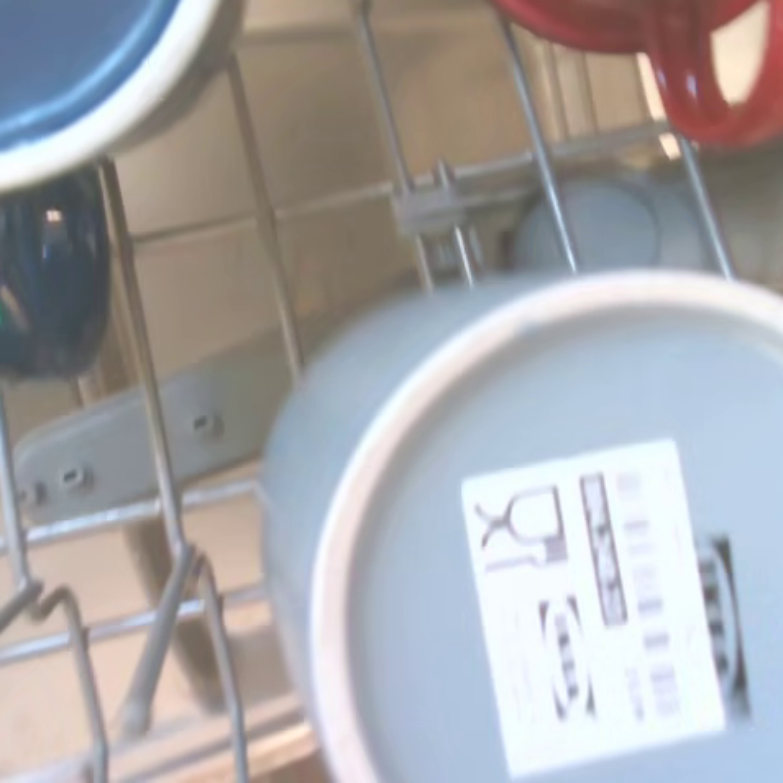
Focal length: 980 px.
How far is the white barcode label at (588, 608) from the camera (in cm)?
11.1
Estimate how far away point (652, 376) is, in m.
0.109
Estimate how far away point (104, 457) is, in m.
0.254
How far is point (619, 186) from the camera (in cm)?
22.5
